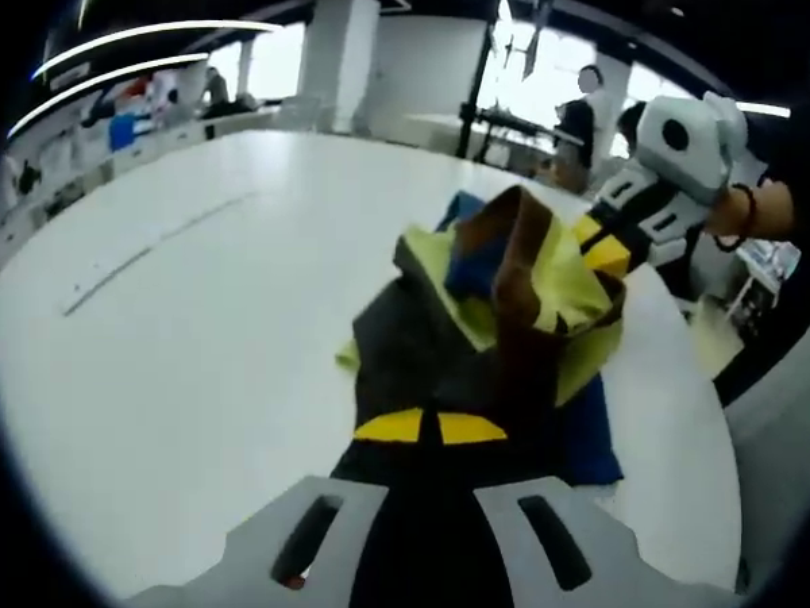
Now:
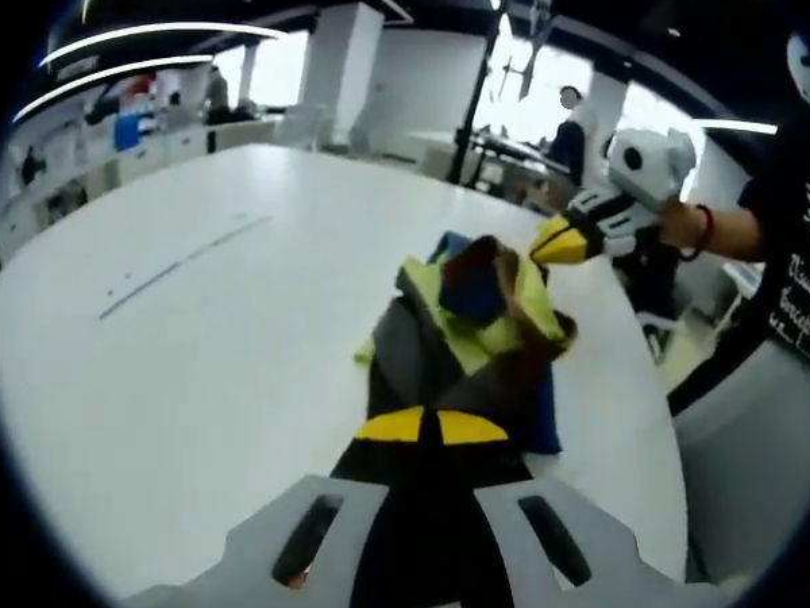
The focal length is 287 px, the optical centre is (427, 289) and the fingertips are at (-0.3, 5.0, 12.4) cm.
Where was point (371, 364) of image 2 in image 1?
[360, 366]
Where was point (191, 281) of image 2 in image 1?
[167, 264]
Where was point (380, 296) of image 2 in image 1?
[375, 274]
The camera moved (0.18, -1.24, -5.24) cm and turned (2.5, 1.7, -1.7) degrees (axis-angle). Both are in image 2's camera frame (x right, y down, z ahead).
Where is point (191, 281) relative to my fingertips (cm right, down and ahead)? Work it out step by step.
Match in image 1: (167, 264)
Lens distortion: too large to triangulate
Depth by eye ≈ 22.1 cm
Right of the camera ≈ -24.3 cm
Down from the camera ≈ -0.8 cm
From the fingertips = (right, down, depth) - fingertips = (-24.3, -0.8, 22.1) - (-0.3, 5.0, 12.4) = (-24.0, -5.8, 9.7) cm
If I closed now, would that point be between the fingertips? no
